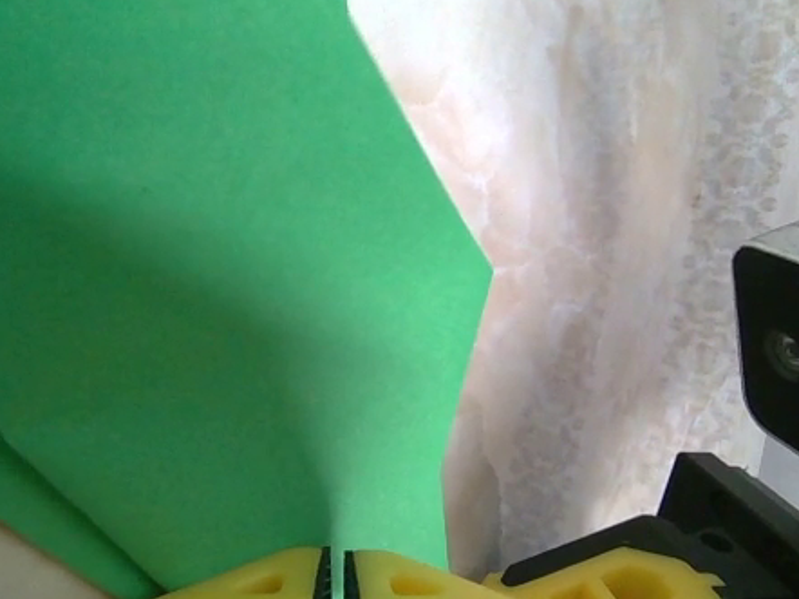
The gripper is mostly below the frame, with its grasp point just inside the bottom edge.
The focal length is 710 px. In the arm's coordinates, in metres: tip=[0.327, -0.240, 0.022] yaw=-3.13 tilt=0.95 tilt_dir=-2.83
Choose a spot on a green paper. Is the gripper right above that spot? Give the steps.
Green paper: at (96, 118)
Going straight down, the gripper lands at: (292, 563)
Gap right in the image: about -0.028 m
Gap up in the image: about 0.058 m
Image right, in the arm's axes = (cos(yaw), sin(yaw)) = (cos(-3.13), sin(-3.13)) = (-1.000, -0.012)
Image up, in the arm's axes = (-sin(yaw), cos(yaw)) = (0.012, -1.000)
Move = gap right * image right + gap up * image up = -0.028 * (-1.000, -0.012) + 0.058 * (0.012, -1.000) = (0.029, -0.058) m
Goal = tip + move = (0.327, -0.240) + (0.029, -0.058) = (0.356, -0.298) m
Distance to move = sqrt(0.029^2 + (-0.058)^2) = 0.065 m
Lined up (within 0.02 m)? 0.065 >= 0.02, so no
